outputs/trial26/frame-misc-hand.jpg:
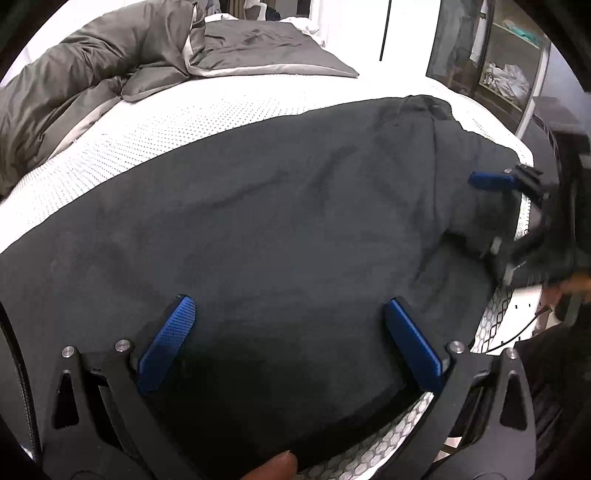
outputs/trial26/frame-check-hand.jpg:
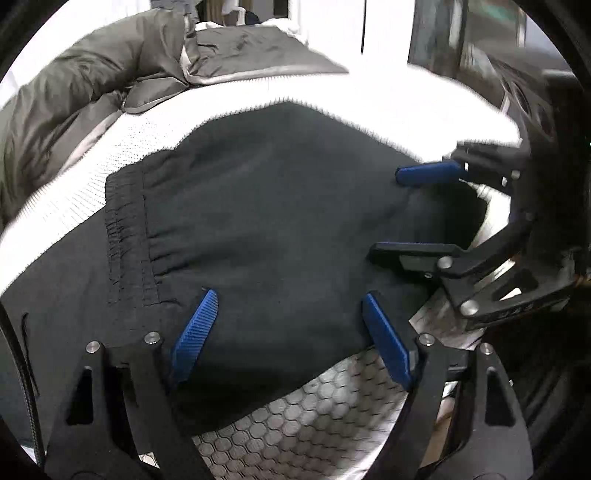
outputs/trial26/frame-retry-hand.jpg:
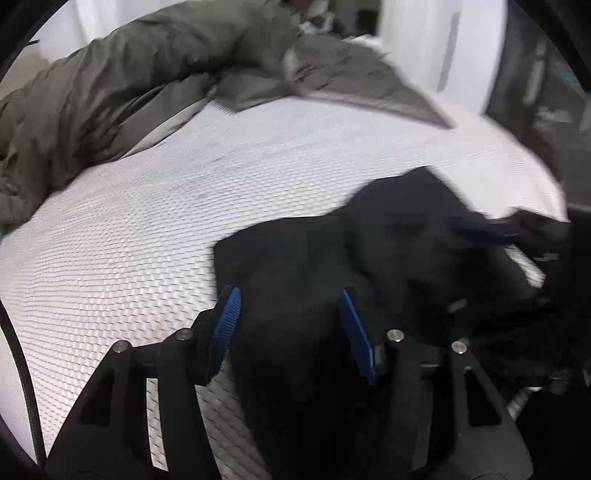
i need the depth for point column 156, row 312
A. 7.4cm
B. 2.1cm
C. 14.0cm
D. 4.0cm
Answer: C
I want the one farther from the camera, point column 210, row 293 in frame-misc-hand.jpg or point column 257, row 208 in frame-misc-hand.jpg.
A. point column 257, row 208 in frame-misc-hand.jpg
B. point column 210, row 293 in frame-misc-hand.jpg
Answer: A
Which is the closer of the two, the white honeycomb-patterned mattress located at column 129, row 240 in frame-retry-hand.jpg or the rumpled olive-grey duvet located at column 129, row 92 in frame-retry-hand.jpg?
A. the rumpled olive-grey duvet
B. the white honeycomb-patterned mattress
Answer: B
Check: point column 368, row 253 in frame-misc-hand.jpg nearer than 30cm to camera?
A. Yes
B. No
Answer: A
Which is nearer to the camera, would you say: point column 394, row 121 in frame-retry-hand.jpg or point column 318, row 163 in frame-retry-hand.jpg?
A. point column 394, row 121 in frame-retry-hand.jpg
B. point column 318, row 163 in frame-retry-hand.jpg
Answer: B
